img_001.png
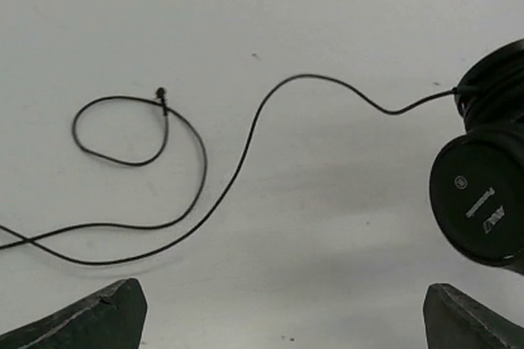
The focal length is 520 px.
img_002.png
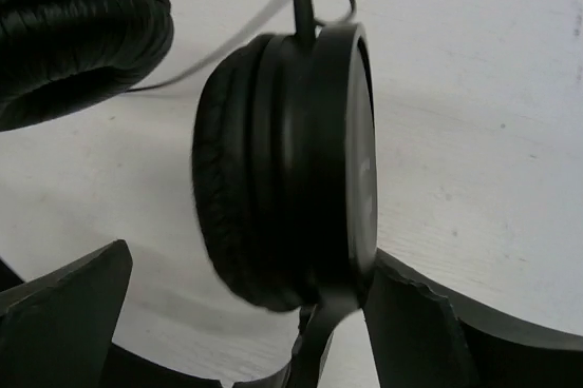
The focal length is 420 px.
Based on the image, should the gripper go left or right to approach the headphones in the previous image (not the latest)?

right

